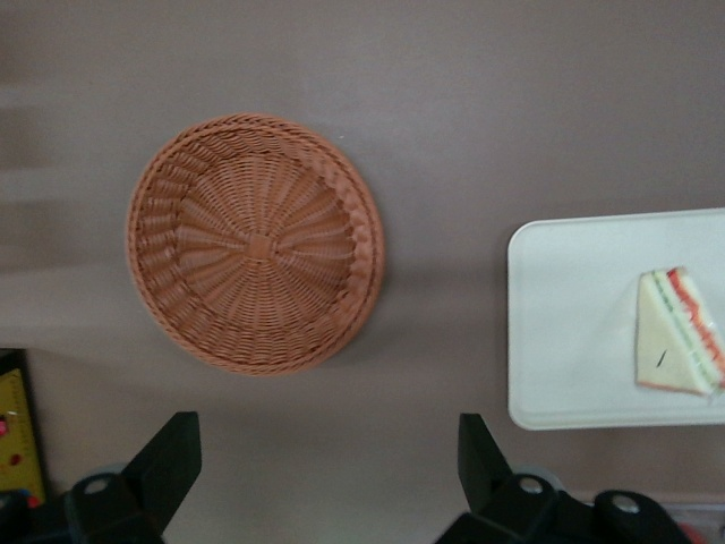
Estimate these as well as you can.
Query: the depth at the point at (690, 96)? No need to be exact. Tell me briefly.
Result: About 19 inches.
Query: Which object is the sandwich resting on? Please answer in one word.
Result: Tray
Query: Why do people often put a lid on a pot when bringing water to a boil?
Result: A lid traps heat and steam, so the water boils faster.
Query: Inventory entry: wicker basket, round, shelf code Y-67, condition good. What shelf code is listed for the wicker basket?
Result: Y-67
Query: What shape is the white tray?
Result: Rectangular with rounded corners
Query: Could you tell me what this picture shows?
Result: A robot gripper's black fingers reach over a grey surface holding a round woven basket, a white tray with a sandwich wedge, and part of a yellow and black object.
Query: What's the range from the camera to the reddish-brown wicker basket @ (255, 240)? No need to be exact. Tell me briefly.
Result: Its depth is about 21 inches.
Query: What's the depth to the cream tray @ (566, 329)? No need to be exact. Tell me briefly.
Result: Approximately 21 inches.
